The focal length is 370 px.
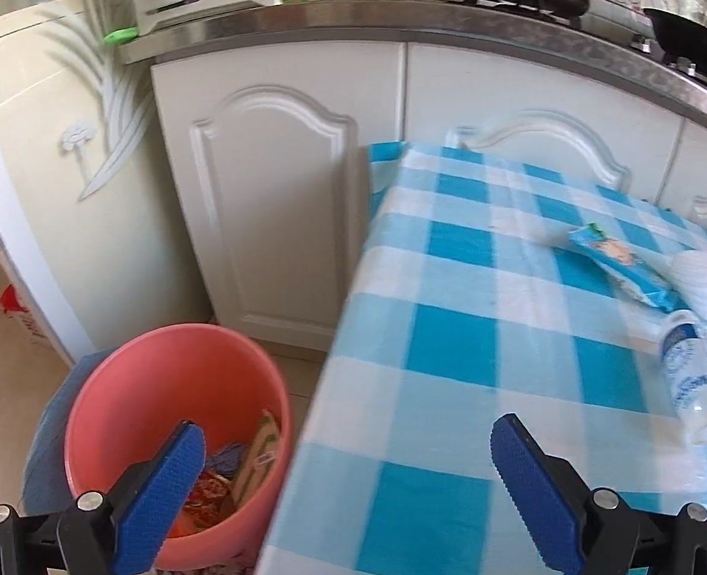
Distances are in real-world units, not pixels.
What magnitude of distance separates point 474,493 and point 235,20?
55.8cm

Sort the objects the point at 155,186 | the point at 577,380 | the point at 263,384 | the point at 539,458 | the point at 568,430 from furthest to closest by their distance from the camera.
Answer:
the point at 155,186 → the point at 263,384 → the point at 577,380 → the point at 568,430 → the point at 539,458

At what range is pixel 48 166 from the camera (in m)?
0.398

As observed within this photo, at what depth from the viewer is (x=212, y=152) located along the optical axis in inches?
21.77

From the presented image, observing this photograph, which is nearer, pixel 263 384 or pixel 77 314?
pixel 263 384

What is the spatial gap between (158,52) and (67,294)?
0.409 meters

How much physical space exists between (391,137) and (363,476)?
17.54 inches

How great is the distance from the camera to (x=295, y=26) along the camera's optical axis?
1.269 ft

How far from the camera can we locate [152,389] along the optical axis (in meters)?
0.345

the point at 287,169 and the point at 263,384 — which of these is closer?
the point at 263,384

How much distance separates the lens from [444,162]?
431 millimetres

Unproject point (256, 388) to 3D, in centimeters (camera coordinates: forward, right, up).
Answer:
(34.4, -9.5, -9.8)

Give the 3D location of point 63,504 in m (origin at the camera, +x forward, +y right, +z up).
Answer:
(0.247, -0.303, -0.218)

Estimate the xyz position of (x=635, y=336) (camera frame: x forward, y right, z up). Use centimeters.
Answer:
(22.3, 21.7, -3.2)

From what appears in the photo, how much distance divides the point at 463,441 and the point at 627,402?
4.76 inches

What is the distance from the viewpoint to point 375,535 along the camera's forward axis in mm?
134

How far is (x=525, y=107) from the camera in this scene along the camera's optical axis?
16.15 inches

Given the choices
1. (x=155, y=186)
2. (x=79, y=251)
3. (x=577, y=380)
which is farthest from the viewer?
(x=155, y=186)

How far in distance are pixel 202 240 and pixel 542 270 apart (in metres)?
0.612

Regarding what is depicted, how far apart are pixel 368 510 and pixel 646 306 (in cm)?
28.4

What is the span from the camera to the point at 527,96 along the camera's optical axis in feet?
1.311

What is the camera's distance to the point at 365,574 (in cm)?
12.1

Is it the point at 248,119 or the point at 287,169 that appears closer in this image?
the point at 248,119
